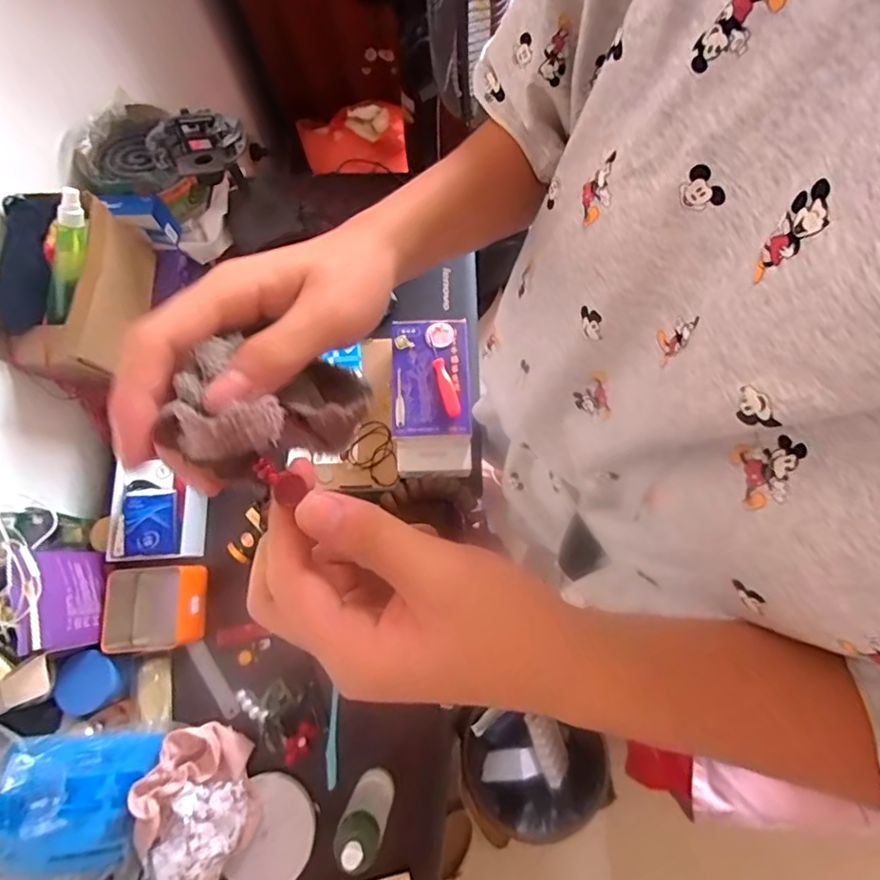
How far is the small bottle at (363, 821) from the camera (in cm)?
55.4
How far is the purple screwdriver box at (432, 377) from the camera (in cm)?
65.6
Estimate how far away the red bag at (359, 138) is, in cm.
121.2
